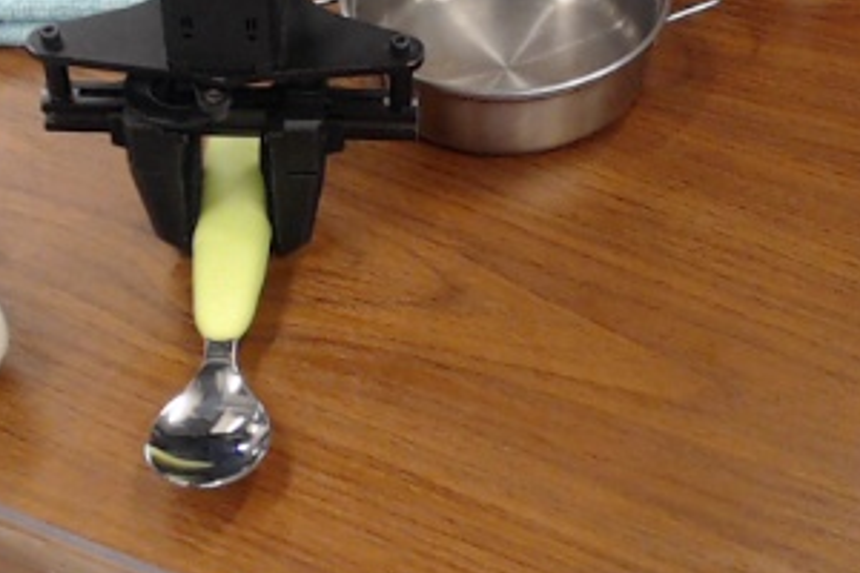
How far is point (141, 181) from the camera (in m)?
0.476
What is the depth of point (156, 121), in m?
0.464
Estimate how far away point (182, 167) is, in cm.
48.9
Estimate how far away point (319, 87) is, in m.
0.468
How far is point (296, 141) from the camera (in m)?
0.466
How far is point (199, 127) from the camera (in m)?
0.475
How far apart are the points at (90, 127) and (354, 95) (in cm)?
7.2
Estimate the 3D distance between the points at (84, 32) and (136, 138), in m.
0.031
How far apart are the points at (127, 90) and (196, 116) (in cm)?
2.0
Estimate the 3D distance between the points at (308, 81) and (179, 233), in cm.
6.0
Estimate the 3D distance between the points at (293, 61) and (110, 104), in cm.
5.3
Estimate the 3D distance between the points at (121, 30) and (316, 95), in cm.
5.5
